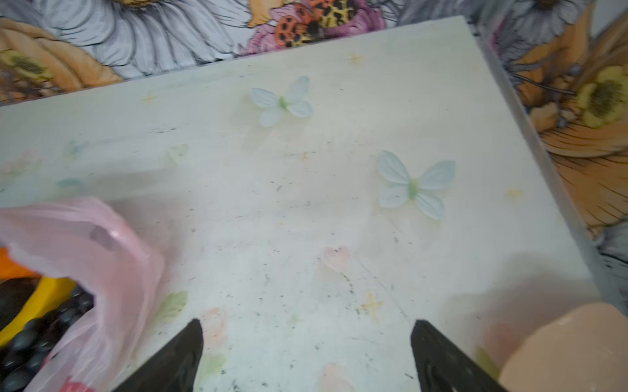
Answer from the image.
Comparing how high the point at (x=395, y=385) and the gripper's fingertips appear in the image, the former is lower.
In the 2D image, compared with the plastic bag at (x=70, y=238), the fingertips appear lower.
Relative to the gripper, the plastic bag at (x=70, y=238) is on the left.
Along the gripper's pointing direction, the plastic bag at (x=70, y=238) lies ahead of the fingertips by 12.8 cm.
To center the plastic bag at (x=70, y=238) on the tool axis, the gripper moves 24.0 cm to the left and 4.0 cm down.
